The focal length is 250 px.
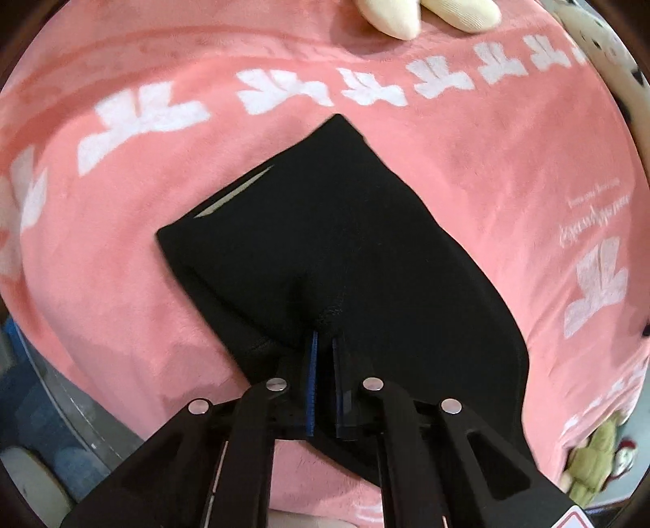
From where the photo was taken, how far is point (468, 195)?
1.076ft

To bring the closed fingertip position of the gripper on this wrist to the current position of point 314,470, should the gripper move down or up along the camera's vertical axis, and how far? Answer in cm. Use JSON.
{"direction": "down", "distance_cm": 9.5}

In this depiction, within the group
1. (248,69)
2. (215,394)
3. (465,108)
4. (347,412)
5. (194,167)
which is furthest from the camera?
(465,108)

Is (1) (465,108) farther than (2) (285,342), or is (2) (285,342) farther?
(1) (465,108)

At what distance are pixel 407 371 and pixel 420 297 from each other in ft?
0.162

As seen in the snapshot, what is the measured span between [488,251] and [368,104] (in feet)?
0.908

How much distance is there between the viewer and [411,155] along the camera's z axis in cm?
28.6

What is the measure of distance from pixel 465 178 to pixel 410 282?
11.11 inches

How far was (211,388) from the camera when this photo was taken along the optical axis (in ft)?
0.384

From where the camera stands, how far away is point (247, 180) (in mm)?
149

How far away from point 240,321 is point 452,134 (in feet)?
1.305

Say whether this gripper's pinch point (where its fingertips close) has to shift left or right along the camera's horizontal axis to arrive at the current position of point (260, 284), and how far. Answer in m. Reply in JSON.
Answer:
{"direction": "left", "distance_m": 0.033}

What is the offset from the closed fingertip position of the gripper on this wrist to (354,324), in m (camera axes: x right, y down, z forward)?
(0.017, -0.006, 0.010)

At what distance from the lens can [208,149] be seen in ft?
0.486

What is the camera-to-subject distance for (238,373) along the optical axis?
125mm

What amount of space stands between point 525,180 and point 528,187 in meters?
0.015

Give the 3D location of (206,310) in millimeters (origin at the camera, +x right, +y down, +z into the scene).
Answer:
(-63, 19, 121)

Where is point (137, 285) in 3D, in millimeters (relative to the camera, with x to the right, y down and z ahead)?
(-102, 6, 109)

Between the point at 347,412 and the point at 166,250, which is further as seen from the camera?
the point at 166,250

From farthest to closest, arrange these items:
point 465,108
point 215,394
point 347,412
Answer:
point 465,108 → point 215,394 → point 347,412

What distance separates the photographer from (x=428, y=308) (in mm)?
159

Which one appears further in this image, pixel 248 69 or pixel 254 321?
pixel 248 69

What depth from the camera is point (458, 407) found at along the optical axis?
0.206 feet

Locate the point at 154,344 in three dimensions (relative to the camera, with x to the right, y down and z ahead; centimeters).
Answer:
(-9.2, 3.8, 10.8)

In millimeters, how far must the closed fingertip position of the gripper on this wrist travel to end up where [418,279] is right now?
75

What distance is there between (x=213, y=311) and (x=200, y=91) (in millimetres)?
194

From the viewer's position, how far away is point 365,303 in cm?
14.6
